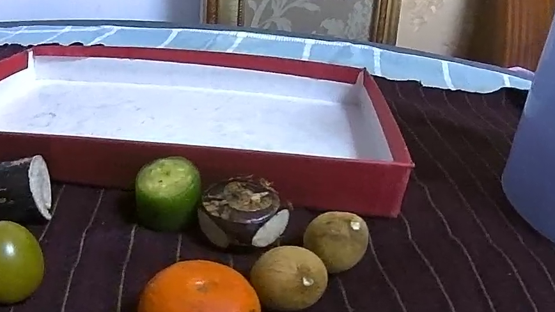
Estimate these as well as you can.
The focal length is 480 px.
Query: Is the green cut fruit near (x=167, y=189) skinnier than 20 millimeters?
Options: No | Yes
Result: No
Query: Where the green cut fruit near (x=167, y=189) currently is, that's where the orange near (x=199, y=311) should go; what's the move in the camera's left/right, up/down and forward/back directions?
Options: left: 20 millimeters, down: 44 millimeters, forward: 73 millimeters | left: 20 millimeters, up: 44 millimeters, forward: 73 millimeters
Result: left: 20 millimeters, up: 44 millimeters, forward: 73 millimeters
